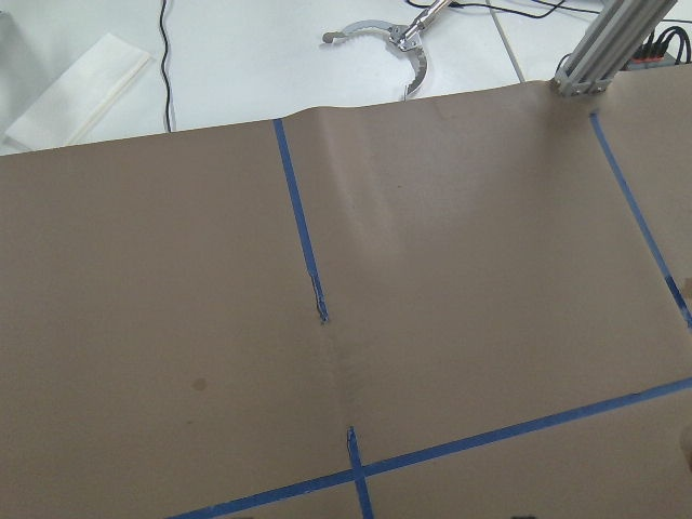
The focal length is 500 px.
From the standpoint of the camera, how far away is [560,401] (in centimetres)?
51.2

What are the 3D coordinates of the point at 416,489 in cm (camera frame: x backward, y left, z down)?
(-46.9, -6.6, 21.2)

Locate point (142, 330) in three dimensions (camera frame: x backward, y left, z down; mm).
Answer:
(-496, 201, 67)

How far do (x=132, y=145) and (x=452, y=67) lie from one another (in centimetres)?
49.7

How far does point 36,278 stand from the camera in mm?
504

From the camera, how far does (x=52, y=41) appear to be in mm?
733

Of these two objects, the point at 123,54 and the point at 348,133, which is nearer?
the point at 348,133

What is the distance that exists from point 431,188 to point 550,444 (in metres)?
0.30

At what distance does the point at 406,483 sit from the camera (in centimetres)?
47.0

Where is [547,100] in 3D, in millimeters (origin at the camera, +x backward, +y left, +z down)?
(-650, -260, -210)

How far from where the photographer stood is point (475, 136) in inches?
24.35

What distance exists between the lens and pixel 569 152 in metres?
0.62

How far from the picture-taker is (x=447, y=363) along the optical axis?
0.52 meters

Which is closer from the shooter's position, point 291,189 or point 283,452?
point 283,452

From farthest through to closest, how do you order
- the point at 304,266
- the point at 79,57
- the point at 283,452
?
1. the point at 79,57
2. the point at 304,266
3. the point at 283,452

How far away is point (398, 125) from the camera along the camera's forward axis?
0.61 m

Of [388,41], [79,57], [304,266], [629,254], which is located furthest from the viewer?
[388,41]

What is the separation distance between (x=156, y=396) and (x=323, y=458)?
0.554 ft

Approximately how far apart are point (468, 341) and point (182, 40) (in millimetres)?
608

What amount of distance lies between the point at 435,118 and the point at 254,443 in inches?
16.82

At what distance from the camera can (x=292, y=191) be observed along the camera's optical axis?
0.57 meters

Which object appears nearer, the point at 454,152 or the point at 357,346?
the point at 357,346

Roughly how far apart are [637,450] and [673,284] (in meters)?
0.20
